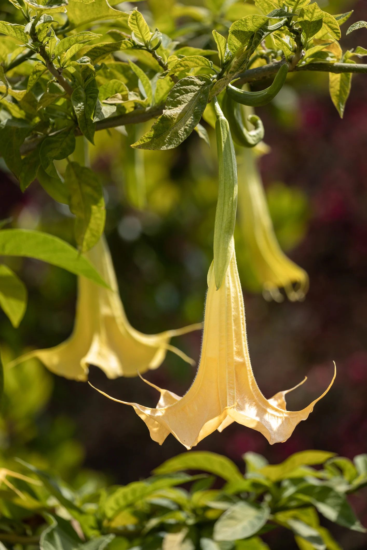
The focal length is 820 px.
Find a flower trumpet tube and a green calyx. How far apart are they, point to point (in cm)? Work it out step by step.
Flower trumpet tube: at (222, 380), depth ≈ 54.9 cm
Green calyx: at (224, 198), depth ≈ 55.5 cm
Gap across the image ≈ 12.2 cm
Depth gap = 55.5 - 54.9 = 0.6 cm
Total distance = sqrt(gap across the image^2 + depth gap^2) = sqrt(12.2^2 + 0.6^2) = 12.2 cm
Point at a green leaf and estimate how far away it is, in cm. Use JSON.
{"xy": [85, 204], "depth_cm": 66.8}
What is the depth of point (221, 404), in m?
0.540
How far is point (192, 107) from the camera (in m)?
0.532
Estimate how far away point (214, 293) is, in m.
0.570
